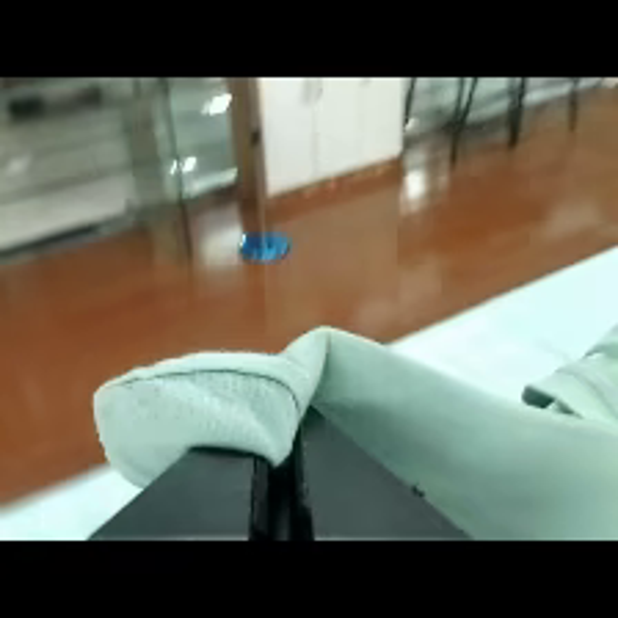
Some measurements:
[request] Given 71 centimetres, is the spot at (528,376) nearer the camera than that?
[reply] no
